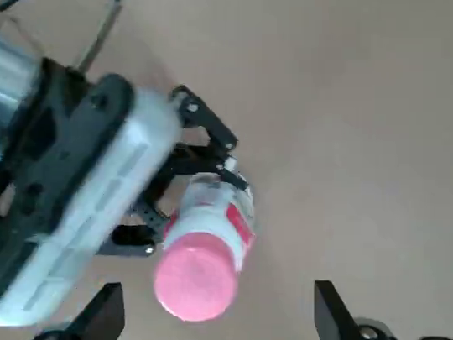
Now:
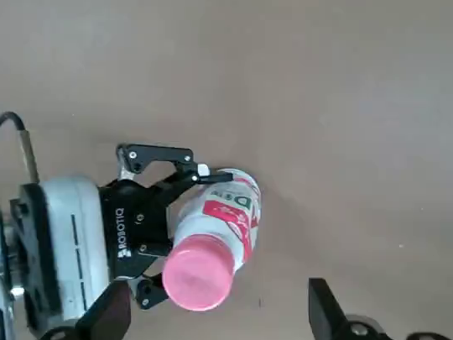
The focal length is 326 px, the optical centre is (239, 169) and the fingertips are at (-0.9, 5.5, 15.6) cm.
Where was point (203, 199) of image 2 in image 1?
[224, 197]
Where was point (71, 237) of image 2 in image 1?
[120, 164]
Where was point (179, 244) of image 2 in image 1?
[193, 236]
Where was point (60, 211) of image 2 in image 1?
[135, 133]
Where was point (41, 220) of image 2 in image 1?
[112, 127]
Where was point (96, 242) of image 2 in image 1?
[137, 185]
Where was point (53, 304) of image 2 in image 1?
[52, 222]
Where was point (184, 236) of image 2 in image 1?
[201, 229]
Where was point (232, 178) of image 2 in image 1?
[244, 188]
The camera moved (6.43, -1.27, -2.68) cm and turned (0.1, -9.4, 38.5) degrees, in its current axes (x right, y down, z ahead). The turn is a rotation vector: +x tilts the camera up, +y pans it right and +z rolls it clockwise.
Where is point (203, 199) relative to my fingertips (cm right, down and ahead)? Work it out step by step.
In image 1: (224, 197)
Lens distortion: small
Corrected for the turn = (224, 197) rotated by (-0.1, 9.4, -38.5) degrees = (295, 184)
Shift in x = 295 - 203 = 92 px
Pixels from centre = 295 - 239 = 56 px
Depth = (focal length · move right - pixels from centre · move ahead) / shift = (326 · 6.43 - 56 · (-2.68)) / 92 = (2096.18 - (-150.08)) / 92 = 2246.26 / 92 = 24.4 cm
Right of the camera = (x - centre x) · depth / focal length = (203 - 239) · 24.4 / 326 = -2.7 cm
Down from the camera = (y - centre y) · depth / focal length = (199 - 169) · 24.4 / 326 = 2.2 cm
Offset = (right, down, depth) - fingertips = (-2.7, 2.2, 24.4) - (-0.9, 5.5, 15.6) = (-1.8, -3.3, 8.8) cm
If I closed now, would that point be between the fingertips? no
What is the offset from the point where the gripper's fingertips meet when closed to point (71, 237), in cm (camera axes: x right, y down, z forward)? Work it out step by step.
In image 1: (120, 164)
Lens distortion: small
Corrected for the turn = (120, 164) rotated by (-0.1, 9.4, -38.5) degrees = (196, 220)
Shift in x = 196 - 71 = 125 px
Pixels from centre = 196 - 239 = -43 px
Depth = (focal length · move right - pixels from centre · move ahead) / shift = (326 · 6.43 - (-43) · (-2.68)) / 125 = (2096.18 - 115.24) / 125 = 1980.94 / 125 = 15.8 cm
Right of the camera = (x - centre x) · depth / focal length = (71 - 239) · 15.8 / 326 = -8.1 cm
Down from the camera = (y - centre y) · depth / focal length = (237 - 169) · 15.8 / 326 = 3.3 cm
Offset = (right, down, depth) - fingertips = (-8.1, 3.3, 15.8) - (-0.9, 5.5, 15.6) = (-7.2, -2.2, 0.2) cm
If I closed now, would that point be between the fingertips? no
